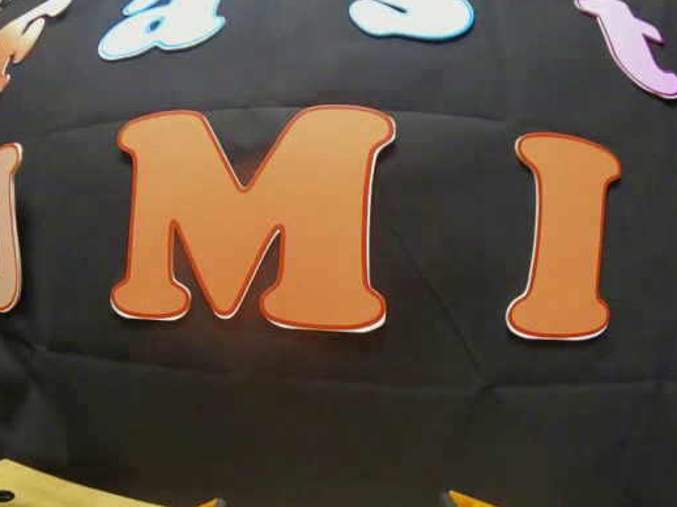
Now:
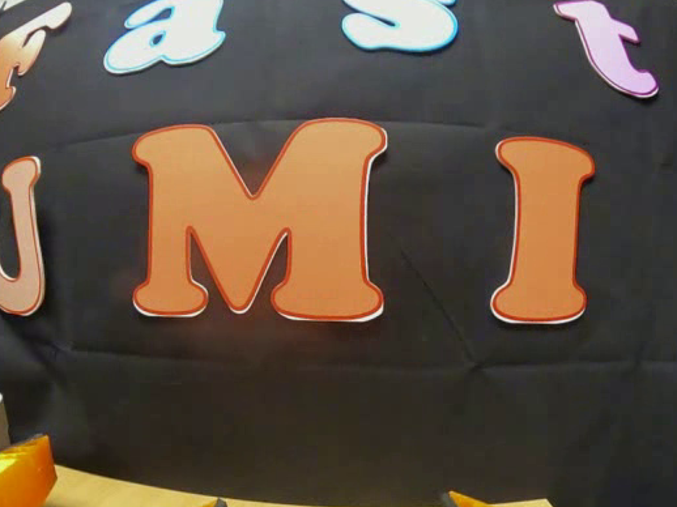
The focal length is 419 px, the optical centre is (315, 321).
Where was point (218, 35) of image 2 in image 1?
[218, 21]
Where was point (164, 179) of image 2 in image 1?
[148, 169]
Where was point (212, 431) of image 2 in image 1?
[193, 446]
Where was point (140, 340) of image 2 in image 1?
[119, 343]
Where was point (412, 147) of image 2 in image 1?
[423, 139]
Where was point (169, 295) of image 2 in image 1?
[148, 296]
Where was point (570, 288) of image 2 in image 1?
[592, 300]
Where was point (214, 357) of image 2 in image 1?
[197, 365]
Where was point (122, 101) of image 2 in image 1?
[113, 87]
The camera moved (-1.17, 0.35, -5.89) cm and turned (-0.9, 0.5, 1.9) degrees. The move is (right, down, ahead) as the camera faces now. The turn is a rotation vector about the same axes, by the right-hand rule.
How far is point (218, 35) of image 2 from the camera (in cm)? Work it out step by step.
Match in image 1: (218, 21)
Lens distortion: too large to triangulate
Depth ≈ 52.4 cm
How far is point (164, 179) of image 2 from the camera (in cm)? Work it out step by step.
Match in image 1: (148, 169)
Lens distortion: too large to triangulate
Depth ≈ 53.9 cm
